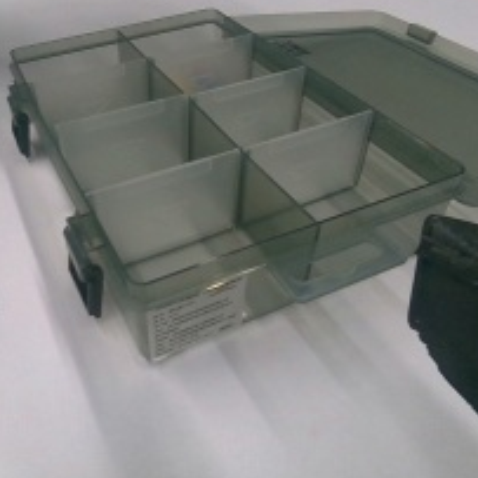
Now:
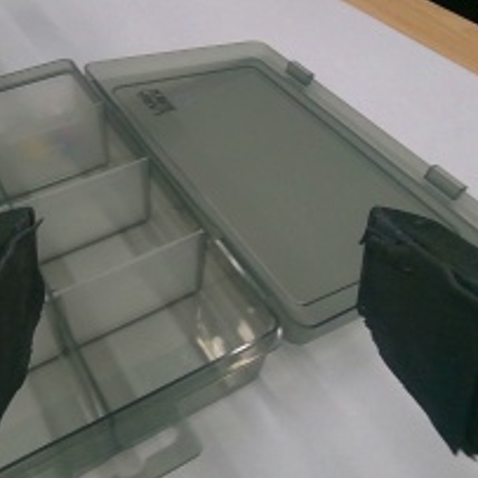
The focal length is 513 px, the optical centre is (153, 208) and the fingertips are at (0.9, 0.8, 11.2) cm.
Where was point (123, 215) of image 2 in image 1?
[276, 115]
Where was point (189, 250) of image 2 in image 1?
[357, 128]
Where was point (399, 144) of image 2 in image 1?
out of view
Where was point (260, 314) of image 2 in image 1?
[438, 166]
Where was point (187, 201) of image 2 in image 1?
[342, 99]
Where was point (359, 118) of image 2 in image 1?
out of view
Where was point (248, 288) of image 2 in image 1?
[424, 151]
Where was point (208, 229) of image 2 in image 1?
[375, 111]
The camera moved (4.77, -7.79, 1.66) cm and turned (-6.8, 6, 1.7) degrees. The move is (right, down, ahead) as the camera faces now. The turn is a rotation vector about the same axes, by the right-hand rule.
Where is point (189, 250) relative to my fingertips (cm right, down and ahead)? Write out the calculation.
Match in image 1: (357, 128)
Lens distortion: small
Corrected for the turn = (357, 128) rotated by (6.8, -6, -1.7) degrees = (298, 63)
Shift in y = 63 - 250 = -187 px
Pixels from centre = 63 - 208 = -145 px
Depth = (focal length · move down - pixels from centre · move ahead) / shift = (513 · (-7.79) - (-145) · 1.66) / (-187) = (-3996.27 - (-240.7)) / (-187) = -3755.57 / (-187) = 20.1 cm
Right of the camera = (x - centre x) · depth / focal length = (189 - 153) · 20.1 / 513 = 1.4 cm
Down from the camera = (y - centre y) · depth / focal length = (250 - 208) · 20.1 / 513 = 1.6 cm
From the fingertips = (right, down, depth) - fingertips = (1.4, 1.6, 20.1) - (0.9, 0.8, 11.2) = (0.5, 0.8, 8.9) cm
Between the fingers? no
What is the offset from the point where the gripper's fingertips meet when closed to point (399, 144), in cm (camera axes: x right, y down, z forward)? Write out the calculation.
Match in image 1: out of view, so can't triangulate
Depth by eye ≈ 27.6 cm
Right of the camera = (x - centre x) · depth / focal length = (399 - 153) · 27.6 / 513 = 13.2 cm
Down from the camera = (y - centre y) · depth / focal length = (144 - 208) · 27.6 / 513 = -3.4 cm
From the fingertips = (right, down, depth) - fingertips = (13.2, -3.4, 27.6) - (0.9, 0.8, 11.2) = (12.3, -4.2, 16.4) cm
Between the fingers? no
